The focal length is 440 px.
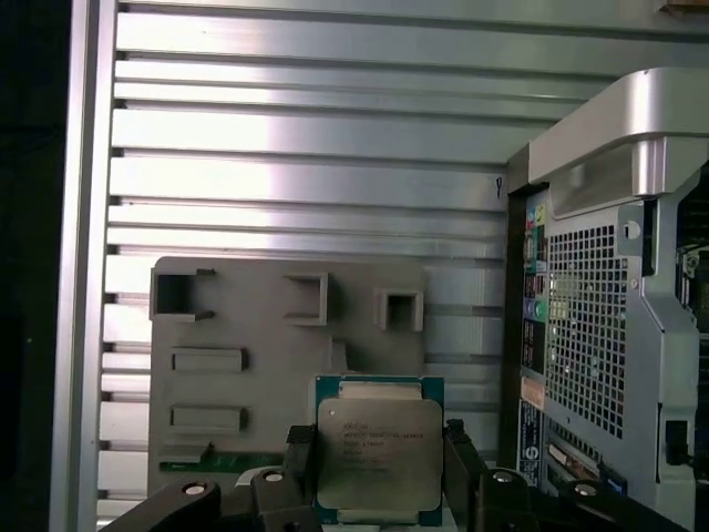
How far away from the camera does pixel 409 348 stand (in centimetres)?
35.7

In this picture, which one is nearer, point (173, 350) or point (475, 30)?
point (173, 350)

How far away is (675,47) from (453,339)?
1.031 feet

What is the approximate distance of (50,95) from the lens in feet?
3.784

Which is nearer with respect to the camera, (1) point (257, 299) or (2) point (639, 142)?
(2) point (639, 142)

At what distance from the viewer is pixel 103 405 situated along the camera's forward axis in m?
0.355

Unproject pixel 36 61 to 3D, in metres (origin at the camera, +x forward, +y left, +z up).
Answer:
(1.150, 0.836, 0.553)

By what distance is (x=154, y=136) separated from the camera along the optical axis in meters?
0.359

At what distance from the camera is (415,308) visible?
1.040 feet

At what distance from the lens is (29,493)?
1.163 metres

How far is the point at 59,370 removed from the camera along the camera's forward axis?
35.4 cm

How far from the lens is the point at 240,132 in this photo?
0.361 metres

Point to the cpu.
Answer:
[379,444]

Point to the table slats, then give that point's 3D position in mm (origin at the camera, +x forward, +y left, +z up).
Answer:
(289, 137), at (362, 51, 109)

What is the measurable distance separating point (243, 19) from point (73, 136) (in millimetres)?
169

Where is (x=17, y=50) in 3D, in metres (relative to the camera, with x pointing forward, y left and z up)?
(1.150, 0.885, 0.582)

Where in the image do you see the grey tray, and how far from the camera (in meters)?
[256, 321], 0.352 meters

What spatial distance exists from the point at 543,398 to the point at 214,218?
28.4 cm

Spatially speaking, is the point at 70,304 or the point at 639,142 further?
the point at 70,304

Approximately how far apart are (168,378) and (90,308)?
0.286ft
